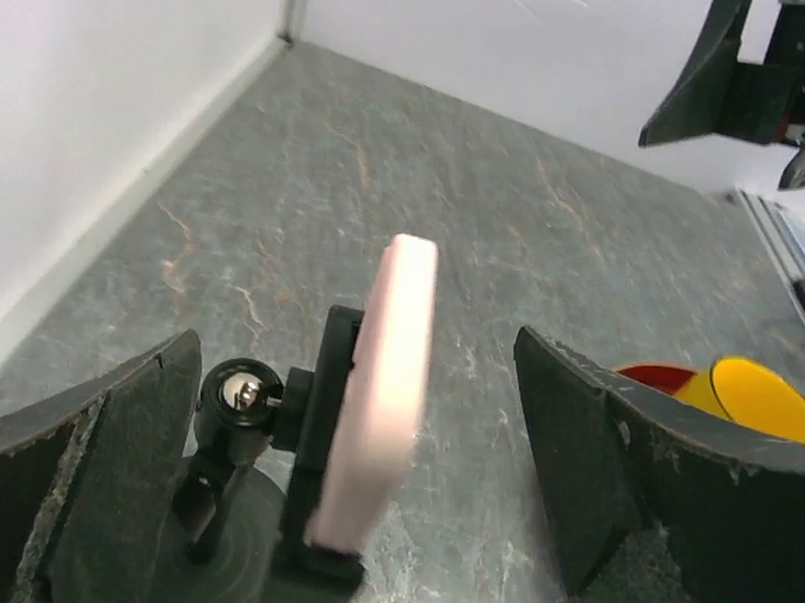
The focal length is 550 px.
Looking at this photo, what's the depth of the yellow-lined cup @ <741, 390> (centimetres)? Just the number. 41.8
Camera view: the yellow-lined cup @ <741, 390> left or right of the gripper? right
